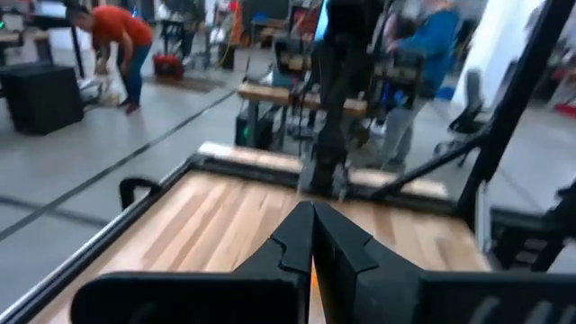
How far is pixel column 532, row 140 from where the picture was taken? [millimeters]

3981

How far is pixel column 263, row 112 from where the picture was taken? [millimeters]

2153

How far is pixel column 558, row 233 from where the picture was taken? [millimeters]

689

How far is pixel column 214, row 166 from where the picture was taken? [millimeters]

816

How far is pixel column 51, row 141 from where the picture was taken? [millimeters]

2780

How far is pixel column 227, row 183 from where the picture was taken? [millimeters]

779

